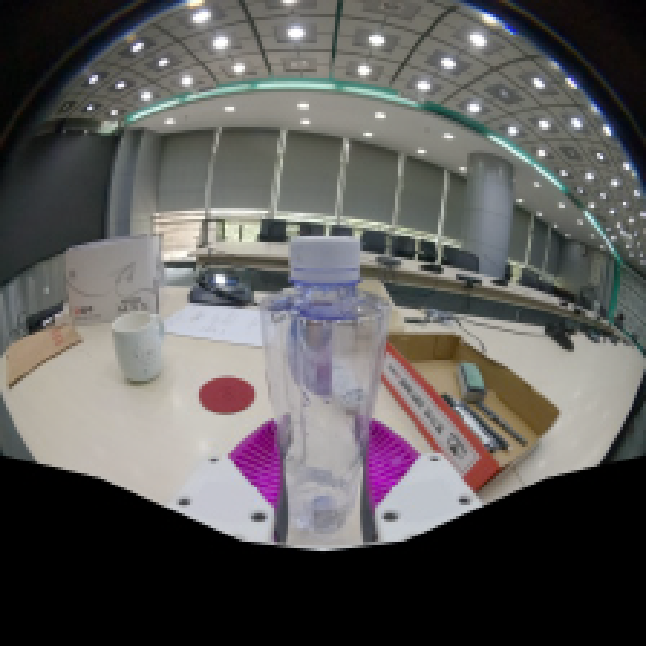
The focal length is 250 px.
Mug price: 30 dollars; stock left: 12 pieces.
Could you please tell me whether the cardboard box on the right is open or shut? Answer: The cardboard box on the right is open.
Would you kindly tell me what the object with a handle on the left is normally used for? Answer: It is a mug, which is normally used for drinking beverages such as tea or coffee.
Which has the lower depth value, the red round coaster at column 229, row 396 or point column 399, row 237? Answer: red round coaster at column 229, row 396
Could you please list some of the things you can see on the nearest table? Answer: There is a mug, a red round mat, some white paper, a white card stand and a cardboard box on the table.
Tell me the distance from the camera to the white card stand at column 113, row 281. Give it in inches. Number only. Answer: 18.6
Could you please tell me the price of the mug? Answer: The mug costs 30 dollars.
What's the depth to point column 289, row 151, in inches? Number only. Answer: 170.7
